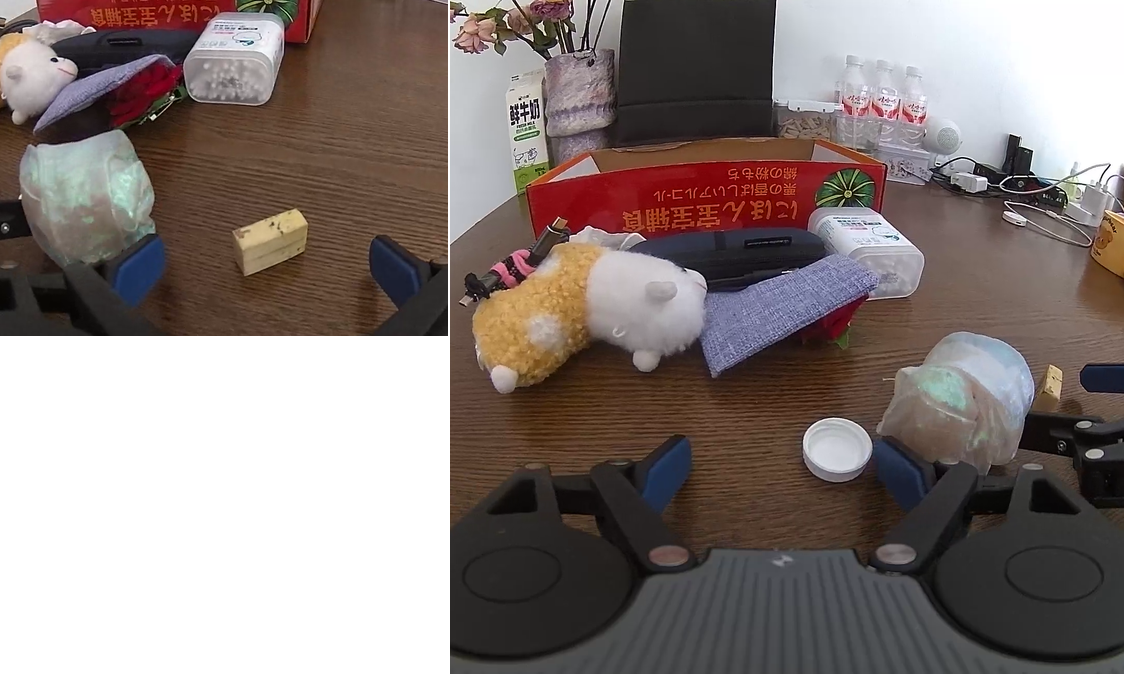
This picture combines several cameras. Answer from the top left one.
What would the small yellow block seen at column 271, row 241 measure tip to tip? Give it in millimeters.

33

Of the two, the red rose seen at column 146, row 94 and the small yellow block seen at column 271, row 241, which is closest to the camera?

small yellow block

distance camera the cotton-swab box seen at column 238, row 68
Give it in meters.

0.256

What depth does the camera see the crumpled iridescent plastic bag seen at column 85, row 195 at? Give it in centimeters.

13.3

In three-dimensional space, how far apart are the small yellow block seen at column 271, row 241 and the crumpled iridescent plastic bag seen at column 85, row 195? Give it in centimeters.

7.7

